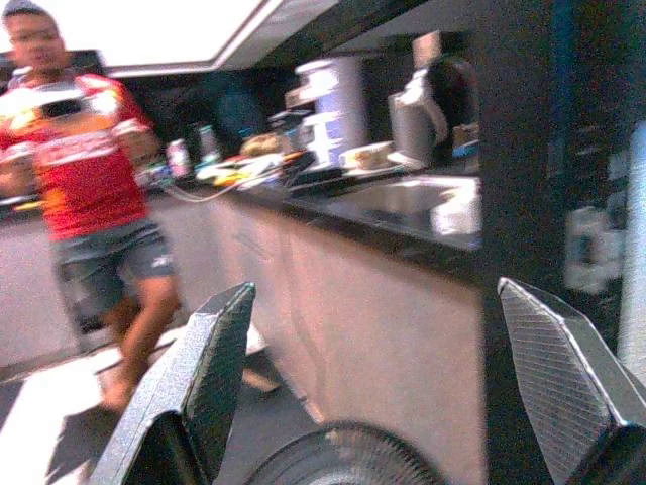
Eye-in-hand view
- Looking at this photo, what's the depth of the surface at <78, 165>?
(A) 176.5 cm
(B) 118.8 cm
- B
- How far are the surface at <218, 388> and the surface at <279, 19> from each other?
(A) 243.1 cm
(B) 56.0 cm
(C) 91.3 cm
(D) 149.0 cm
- D
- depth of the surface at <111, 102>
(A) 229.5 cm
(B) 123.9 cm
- B
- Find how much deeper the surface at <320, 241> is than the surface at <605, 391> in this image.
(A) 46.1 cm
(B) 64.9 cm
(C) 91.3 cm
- C
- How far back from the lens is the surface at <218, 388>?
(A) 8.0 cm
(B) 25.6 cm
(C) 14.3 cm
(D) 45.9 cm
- A
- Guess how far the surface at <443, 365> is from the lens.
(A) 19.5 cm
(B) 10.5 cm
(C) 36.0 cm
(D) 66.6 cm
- D
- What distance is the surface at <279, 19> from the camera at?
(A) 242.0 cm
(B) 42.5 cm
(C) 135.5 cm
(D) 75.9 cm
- C
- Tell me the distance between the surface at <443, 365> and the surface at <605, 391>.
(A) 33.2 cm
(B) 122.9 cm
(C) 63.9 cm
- C
